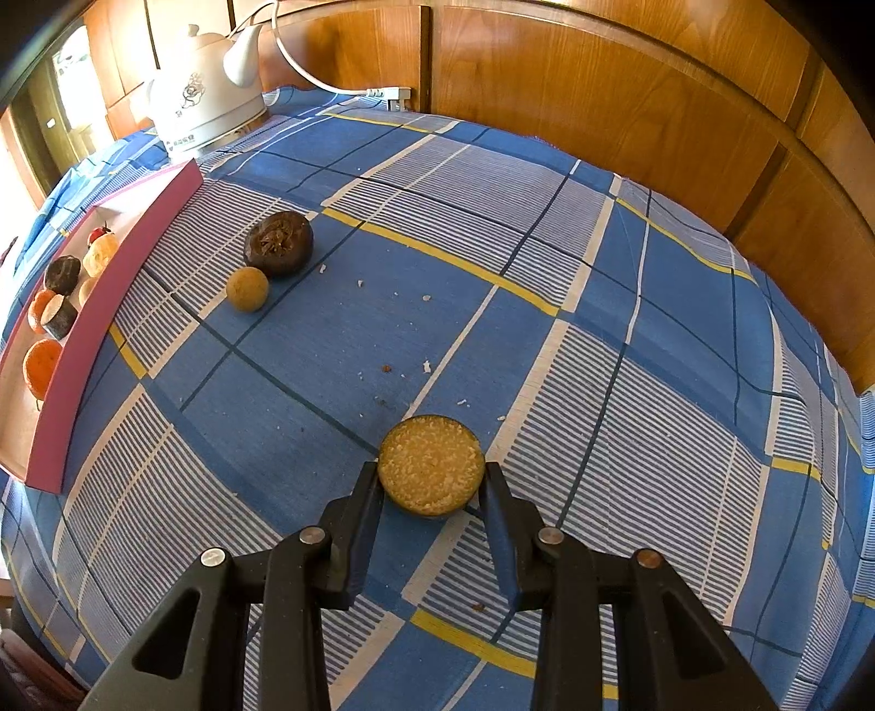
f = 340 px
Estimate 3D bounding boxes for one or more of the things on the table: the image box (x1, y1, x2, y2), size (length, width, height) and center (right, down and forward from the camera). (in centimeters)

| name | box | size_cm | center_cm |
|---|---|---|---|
| small brown ball | [226, 266, 269, 312] | [2.3, 1.7, 1.9] | [-9.7, -3.4, 15.3] |

